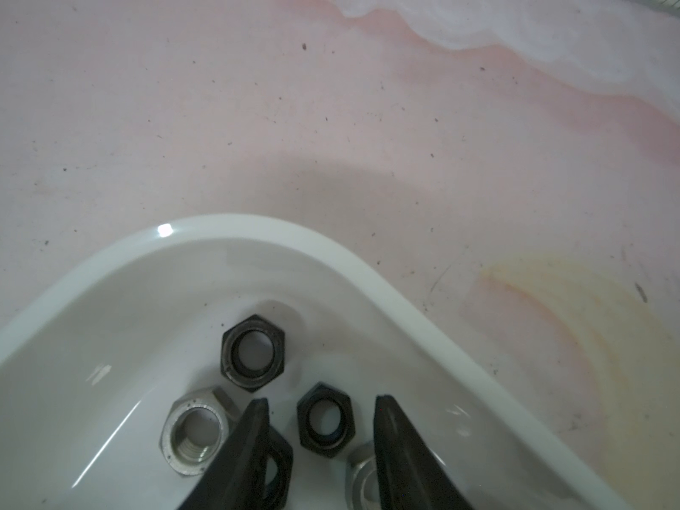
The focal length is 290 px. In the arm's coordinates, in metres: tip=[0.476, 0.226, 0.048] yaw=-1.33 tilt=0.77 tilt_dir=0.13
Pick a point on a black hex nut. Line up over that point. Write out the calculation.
Black hex nut: pixel (327, 445)
Going straight down, the gripper lands at: (315, 405)
Gap right in the picture ≈ 0.004 m
Gap up in the picture ≈ -0.012 m
Picture right, in the arm's axes = (cos(yaw), sin(yaw)) = (cos(-1.33), sin(-1.33)) = (0.238, -0.971)
Picture up, in the arm's axes = (-sin(yaw), cos(yaw)) = (0.971, 0.238)
Move = gap right * picture right + gap up * picture up = 0.004 * (0.238, -0.971) + (-0.012) * (0.971, 0.238) = (-0.011, -0.007) m
Target = tip + move = (0.476, 0.226) + (-0.011, -0.007) = (0.465, 0.219) m
Length of the move = sqrt((-0.011)^2 + (-0.007)^2) = 0.013 m
Lined up before the move (within 0.02 m)? 0.013 < 0.02, so yes
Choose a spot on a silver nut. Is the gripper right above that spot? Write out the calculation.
Silver nut: pixel (202, 418)
Going straight down, the gripper lands at: (315, 405)
Gap right in the picture ≈ -0.042 m
Gap up in the picture ≈ -0.004 m
Picture right, in the arm's axes = (cos(yaw), sin(yaw)) = (cos(-1.33), sin(-1.33)) = (0.238, -0.971)
Picture up, in the arm's axes = (-sin(yaw), cos(yaw)) = (0.971, 0.238)
Move = gap right * picture right + gap up * picture up = -0.042 * (0.238, -0.971) + (-0.004) * (0.971, 0.238) = (-0.014, 0.040) m
Target = tip + move = (0.476, 0.226) + (-0.014, 0.040) = (0.462, 0.266) m
Length of the move = sqrt((-0.014)^2 + 0.040^2) = 0.042 m
Lined up (within 0.02 m)? 0.042 >= 0.02, so no
